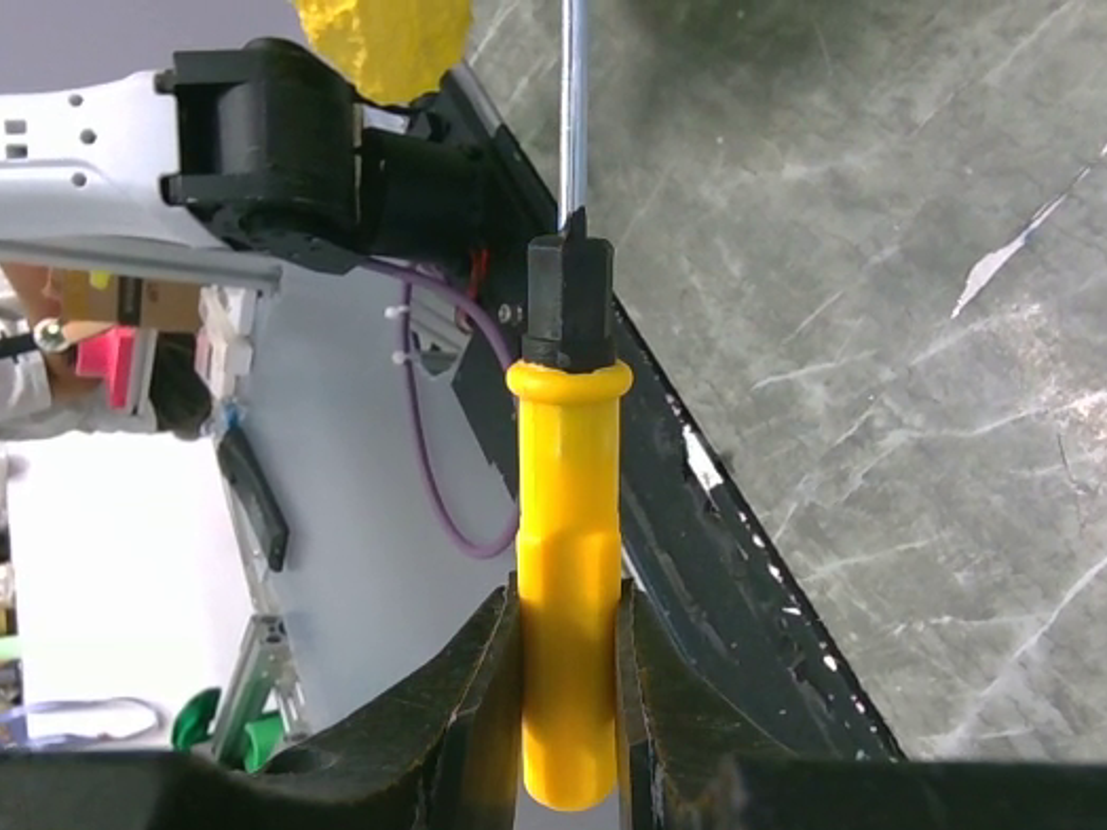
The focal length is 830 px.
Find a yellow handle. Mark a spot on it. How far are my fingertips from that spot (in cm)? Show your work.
Where the fingertips would meet: pixel (574, 605), depth: about 14.9 cm
Yellow handle: pixel (571, 410), depth: about 12.1 cm
Forward = object depth - fingertip depth = 12.1 - 14.9 = -2.8 cm
Right of the fingertips: about 0.1 cm
Down from the fingertips: about -3.2 cm
Distance = sqrt(forward^2 + right^2 + down^2) = sqrt((-2.8)^2 + 0.1^2 + (-3.2)^2) = 4.3 cm
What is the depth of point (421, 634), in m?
0.530
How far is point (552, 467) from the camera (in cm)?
12.4
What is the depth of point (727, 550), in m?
0.320
